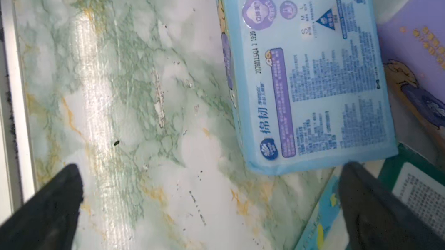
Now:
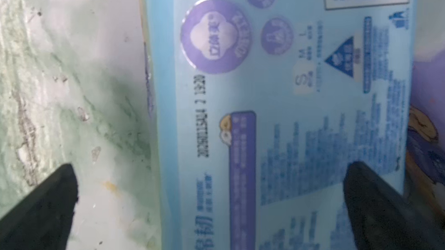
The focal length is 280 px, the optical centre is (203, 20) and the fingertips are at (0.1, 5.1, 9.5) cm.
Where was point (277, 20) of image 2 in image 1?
[287, 2]
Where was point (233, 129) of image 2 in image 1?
[272, 58]
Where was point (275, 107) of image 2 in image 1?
[293, 45]
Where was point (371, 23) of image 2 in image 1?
[341, 1]
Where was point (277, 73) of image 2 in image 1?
[291, 28]
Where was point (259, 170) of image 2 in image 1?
[289, 81]
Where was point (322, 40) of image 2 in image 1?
[313, 11]
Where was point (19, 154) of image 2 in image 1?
[155, 107]
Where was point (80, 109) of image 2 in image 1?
[187, 80]
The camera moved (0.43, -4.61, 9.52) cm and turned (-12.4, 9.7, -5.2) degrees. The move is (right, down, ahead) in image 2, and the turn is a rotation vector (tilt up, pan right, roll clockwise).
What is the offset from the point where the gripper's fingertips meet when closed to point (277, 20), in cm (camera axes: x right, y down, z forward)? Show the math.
Match in image 1: (287, 2)
Lens distortion: small
With the camera's turn undone = (287, 2) rotated by (12.4, -9.7, 5.2) degrees = (243, -53)
Disparity in y = -53 - 20 = -73 px
Pixels from centre = -53 - 20 = -73 px
Depth = (focal length · move down - pixels from centre · move ahead) / disparity = (280 · (-4.61) - (-73) · 9.52) / (-73) = (-1290.8 - (-694.96)) / (-73) = -595.84 / (-73) = 8.2 cm
Right of the camera = (x - centre x) · depth / focal length = (277 - 203) · 8.2 / 280 = 2.2 cm
Down from the camera = (y - centre y) · depth / focal length = (20 - 20) · 8.2 / 280 = 0.0 cm
Offset = (right, down, depth) - fingertips = (2.2, 0.0, 8.2) - (0.1, 5.1, 9.5) = (2.1, -5.1, -1.3) cm
Between the fingers? no
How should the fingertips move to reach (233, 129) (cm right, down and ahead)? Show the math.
Match in image 1: (272, 58)
Lens distortion: small
With the camera's turn undone = (272, 58) rotated by (12.4, -9.7, 5.2) degrees = (222, 1)
Disparity in y = 1 - 129 = -128 px
Pixels from centre = 1 - 20 = -19 px
Depth = (focal length · move down - pixels from centre · move ahead) / disparity = (280 · (-4.61) - (-19) · 9.52) / (-128) = (-1290.8 - (-180.88)) / (-128) = -1109.92 / (-128) = 8.7 cm
Right of the camera ≈ 0.9 cm
Down from the camera ≈ 3.2 cm
Offset = (right, down, depth) - fingertips = (0.9, 3.2, 8.7) - (0.1, 5.1, 9.5) = (0.8, -1.9, -0.8) cm
Between the fingers? no
